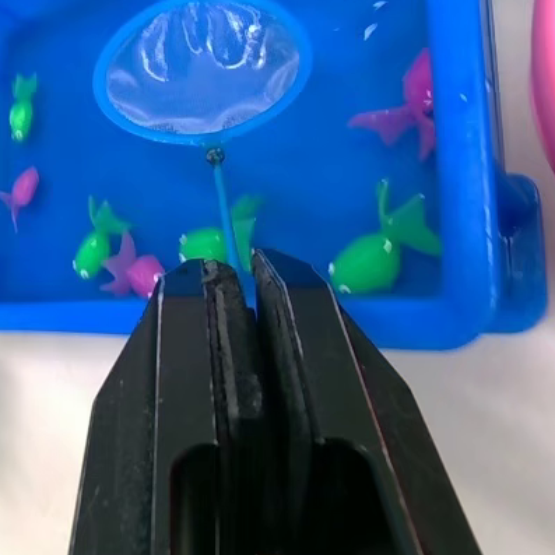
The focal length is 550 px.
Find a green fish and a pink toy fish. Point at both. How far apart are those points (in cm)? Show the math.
Green fish: pixel (92, 252), depth ≈ 24.8 cm
Pink toy fish: pixel (387, 122), depth ≈ 17.7 cm
Offset in the image plane ≈ 11.8 cm
Depth offset = 24.8 − 17.7 = 7.1 cm
Straight-line distance = √(offset in the image plane² + depth offset²) = √(11.8² + 7.1²) = 13.8 cm
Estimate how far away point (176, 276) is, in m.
0.082
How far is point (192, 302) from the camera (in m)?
0.074
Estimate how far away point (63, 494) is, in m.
0.272
